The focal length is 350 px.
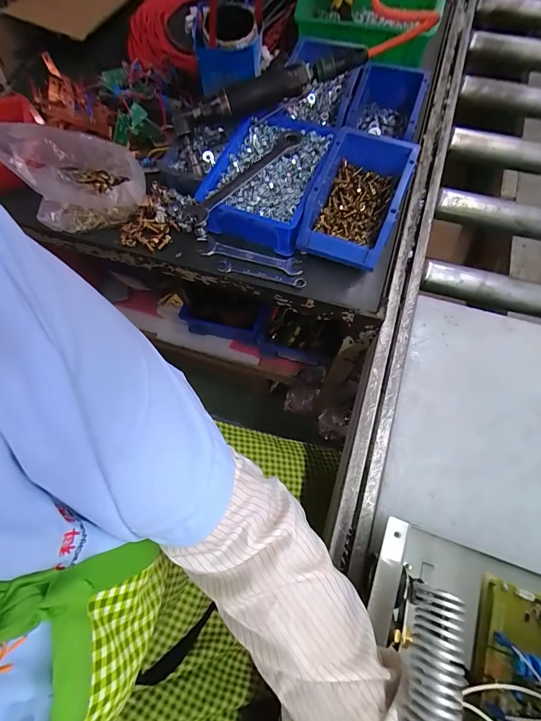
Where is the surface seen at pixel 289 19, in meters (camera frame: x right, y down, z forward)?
(0.034, -0.628, 0.644)

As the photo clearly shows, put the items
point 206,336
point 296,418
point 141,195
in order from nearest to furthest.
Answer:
point 141,195 < point 206,336 < point 296,418

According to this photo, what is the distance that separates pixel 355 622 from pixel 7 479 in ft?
0.832

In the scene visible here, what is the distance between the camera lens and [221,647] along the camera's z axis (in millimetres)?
449

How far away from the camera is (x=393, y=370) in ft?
1.489

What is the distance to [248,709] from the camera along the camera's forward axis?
44.0 centimetres

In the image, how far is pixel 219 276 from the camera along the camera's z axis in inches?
19.58

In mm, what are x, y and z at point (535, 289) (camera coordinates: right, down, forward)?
(379, -102, 502)

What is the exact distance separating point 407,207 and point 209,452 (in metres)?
0.490

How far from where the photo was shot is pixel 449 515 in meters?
0.395

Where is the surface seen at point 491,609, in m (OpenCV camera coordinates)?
(0.210, 0.237, 0.333)

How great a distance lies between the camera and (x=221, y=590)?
0.846 ft

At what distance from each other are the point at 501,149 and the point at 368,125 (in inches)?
9.52

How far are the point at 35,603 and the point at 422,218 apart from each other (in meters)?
0.607

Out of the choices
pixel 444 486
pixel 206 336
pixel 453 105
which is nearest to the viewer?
pixel 444 486

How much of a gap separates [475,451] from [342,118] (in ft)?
1.613

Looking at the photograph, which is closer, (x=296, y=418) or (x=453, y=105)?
(x=453, y=105)

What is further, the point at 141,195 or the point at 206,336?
the point at 206,336

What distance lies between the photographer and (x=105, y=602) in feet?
0.679

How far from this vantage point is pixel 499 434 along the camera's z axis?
1.401ft

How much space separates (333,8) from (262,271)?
53.7 centimetres

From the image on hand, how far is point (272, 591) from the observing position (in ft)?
0.822

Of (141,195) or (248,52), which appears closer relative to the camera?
(141,195)
